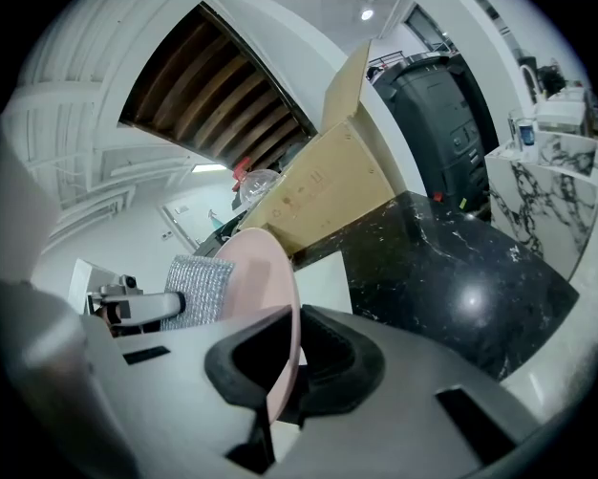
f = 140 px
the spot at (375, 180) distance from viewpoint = 40.0 centimetres
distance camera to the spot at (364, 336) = 6.3 centimetres
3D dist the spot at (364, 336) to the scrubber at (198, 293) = 15.7 centimetres
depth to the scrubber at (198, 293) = 13.2 centimetres
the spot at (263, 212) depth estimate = 50.2 centimetres
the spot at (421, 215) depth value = 28.1 centimetres
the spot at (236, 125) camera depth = 147.0 centimetres
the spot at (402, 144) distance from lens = 49.7 centimetres
